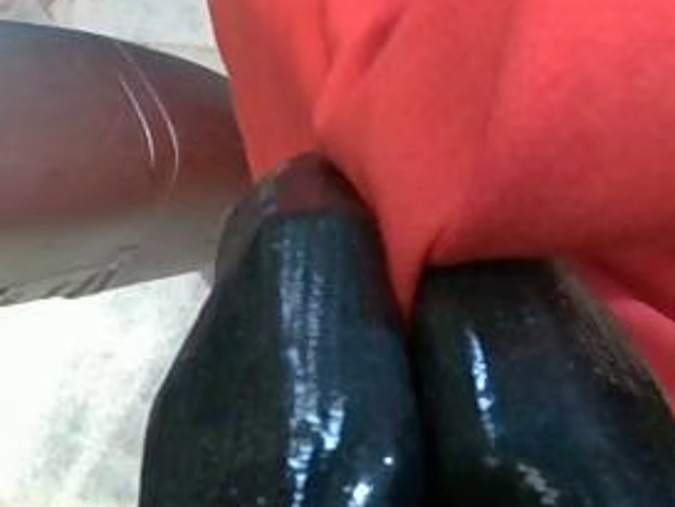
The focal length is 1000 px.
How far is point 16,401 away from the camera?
3.030 ft

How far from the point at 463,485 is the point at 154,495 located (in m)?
0.019

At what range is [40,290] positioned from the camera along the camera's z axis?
0.327m

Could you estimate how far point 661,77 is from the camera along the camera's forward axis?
58 millimetres

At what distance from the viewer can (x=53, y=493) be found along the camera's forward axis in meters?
0.873

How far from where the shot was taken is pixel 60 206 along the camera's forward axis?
29.2 cm

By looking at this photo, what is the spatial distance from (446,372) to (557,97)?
1.7 cm

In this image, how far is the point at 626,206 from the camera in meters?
0.062

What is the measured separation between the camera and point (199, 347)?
0.203 ft

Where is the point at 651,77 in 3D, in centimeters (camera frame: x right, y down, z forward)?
(1.8, -1.0, 5.8)

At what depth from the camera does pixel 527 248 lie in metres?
0.064

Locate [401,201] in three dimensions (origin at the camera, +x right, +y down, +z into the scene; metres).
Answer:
(0.004, -0.003, 0.065)

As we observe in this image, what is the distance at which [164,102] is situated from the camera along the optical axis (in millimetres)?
321

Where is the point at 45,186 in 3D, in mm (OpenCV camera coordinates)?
(-85, -19, 286)

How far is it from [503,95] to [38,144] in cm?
24.3
